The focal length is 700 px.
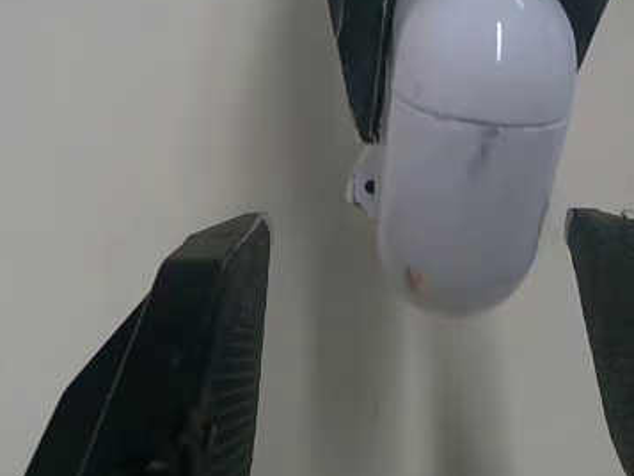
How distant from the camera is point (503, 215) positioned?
0.264 feet

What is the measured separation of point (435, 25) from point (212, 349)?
4.2 cm

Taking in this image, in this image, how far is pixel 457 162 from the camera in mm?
77

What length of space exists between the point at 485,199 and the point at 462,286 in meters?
0.015

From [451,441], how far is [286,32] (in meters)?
0.140

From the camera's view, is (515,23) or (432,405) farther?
(432,405)

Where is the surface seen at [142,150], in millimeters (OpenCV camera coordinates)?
(-52, -27, 212)

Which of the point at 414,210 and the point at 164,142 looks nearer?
the point at 414,210

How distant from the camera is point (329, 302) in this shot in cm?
18.0

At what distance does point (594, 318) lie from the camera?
8.6 centimetres

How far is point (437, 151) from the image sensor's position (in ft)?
0.253

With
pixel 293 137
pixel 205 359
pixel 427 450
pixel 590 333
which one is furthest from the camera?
pixel 293 137

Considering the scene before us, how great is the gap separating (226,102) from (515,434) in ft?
0.420

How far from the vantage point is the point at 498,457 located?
0.519 ft

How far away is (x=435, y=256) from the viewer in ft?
0.278

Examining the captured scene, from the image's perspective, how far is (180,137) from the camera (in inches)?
8.40

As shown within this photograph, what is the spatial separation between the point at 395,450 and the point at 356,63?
0.100 m

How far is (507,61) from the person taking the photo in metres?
0.073

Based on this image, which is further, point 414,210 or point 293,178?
point 293,178

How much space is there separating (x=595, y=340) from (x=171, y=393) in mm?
53

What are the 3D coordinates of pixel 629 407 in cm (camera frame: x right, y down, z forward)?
(3.6, 2.0, 8.0)

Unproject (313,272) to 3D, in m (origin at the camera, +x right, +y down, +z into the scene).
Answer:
(-0.001, 0.009, 0.185)

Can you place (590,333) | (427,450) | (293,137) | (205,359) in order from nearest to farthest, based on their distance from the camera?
(205,359), (590,333), (427,450), (293,137)
